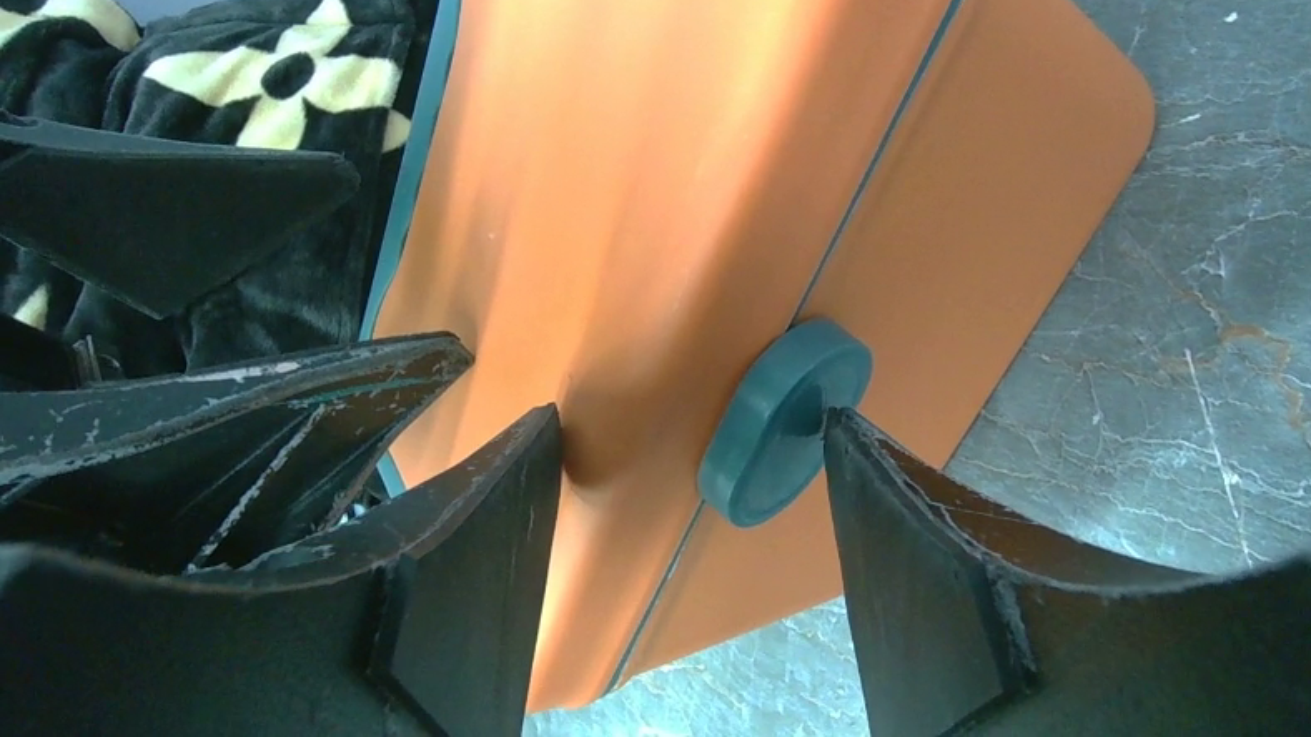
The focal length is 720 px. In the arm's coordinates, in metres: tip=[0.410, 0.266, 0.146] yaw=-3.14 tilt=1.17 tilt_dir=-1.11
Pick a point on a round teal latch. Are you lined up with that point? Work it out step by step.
Round teal latch: at (811, 375)
Spot straight below the gripper: (694, 421)
Offset right in the image ≈ 0.022 m
Offset up in the image ≈ 0.009 m
Image right, in the arm's axes = (cos(yaw), sin(yaw)) = (cos(-3.14), sin(-3.14)) = (-1.000, -0.002)
Image up, in the arm's axes = (-sin(yaw), cos(yaw)) = (0.002, -1.000)
Move = offset right × image right + offset up × image up = 0.022 × (-1.000, -0.002) + 0.009 × (0.002, -1.000) = (-0.022, -0.009) m
Target = tip + move = (0.410, 0.266) + (-0.022, -0.009) = (0.388, 0.257) m
Length of the move = √((-0.022)² + (-0.009)²) = 0.024 m
Lined up (within 0.02 m)? 0.024 ≥ 0.02, so no
